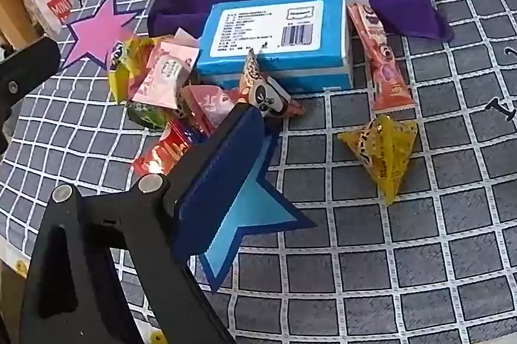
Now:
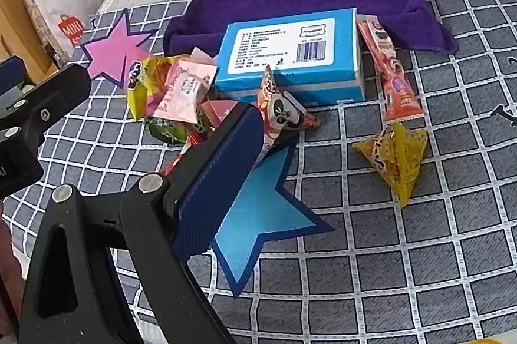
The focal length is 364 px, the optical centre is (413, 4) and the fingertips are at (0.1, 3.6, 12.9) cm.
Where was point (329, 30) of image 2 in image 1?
[317, 13]
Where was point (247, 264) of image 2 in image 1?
[225, 258]
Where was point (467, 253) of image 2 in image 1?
[456, 255]
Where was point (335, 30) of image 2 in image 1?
[323, 13]
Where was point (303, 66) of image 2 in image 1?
[289, 51]
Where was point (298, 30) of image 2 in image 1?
[285, 13]
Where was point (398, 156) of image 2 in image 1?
[386, 151]
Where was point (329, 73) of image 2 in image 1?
[316, 59]
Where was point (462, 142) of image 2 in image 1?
[454, 137]
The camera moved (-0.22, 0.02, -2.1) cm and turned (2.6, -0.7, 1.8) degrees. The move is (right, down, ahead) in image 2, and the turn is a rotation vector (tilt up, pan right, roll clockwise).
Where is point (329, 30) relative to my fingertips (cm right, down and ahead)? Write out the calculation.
Same point in image 1: (317, 13)
Lens distortion: small
Without the rotation = (317, 13) rotated by (-2.6, 0.7, -1.8) degrees = (322, 32)
Disparity in x = 322 - 329 = -7 px, too small to triangulate
Estimated depth: about 36.6 cm
Right of the camera: about -8.6 cm
Down from the camera: about 2.6 cm
From the fingertips = (right, down, depth) - fingertips = (-8.6, 2.6, 36.6) - (0.1, 3.6, 12.9) = (-8.7, -1.0, 23.7) cm
Would closing now pinch that exact spot? no
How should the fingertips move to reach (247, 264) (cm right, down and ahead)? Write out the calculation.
Same point in image 1: (225, 258)
Lens distortion: too large to triangulate
Estimated depth: about 22.4 cm
Right of the camera: about -14.0 cm
Down from the camera: about 21.9 cm
From the fingertips = (right, down, depth) - fingertips = (-14.0, 21.9, 22.4) - (0.1, 3.6, 12.9) = (-14.1, 18.3, 9.5) cm
Would closing now pinch that exact spot? no
